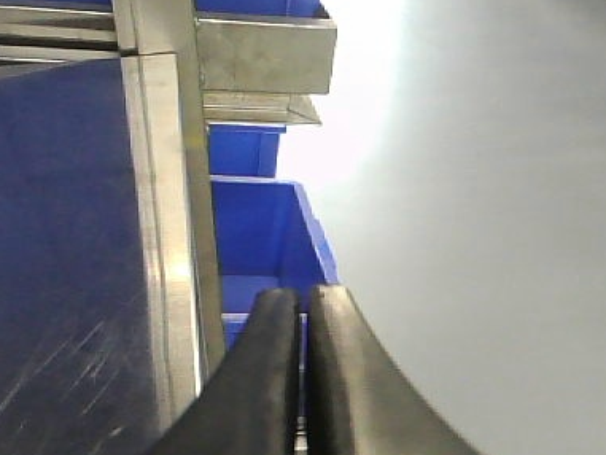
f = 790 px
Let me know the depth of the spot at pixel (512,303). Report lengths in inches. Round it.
63 inches
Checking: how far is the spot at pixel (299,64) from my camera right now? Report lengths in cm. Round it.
72 centimeters
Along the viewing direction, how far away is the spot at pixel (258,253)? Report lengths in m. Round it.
1.27 meters
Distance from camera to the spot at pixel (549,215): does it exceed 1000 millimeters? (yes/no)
yes
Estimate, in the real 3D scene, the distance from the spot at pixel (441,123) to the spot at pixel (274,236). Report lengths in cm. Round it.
118 centimeters
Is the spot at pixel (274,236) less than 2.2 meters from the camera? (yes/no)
yes
